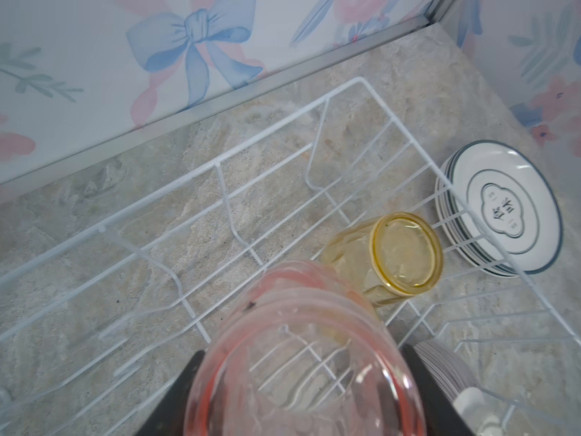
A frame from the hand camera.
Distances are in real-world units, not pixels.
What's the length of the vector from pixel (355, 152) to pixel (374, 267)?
21.2 cm
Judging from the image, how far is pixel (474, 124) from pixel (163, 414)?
54.1 cm
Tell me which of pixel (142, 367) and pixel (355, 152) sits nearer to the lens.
pixel (142, 367)
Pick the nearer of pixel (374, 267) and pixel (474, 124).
pixel (374, 267)
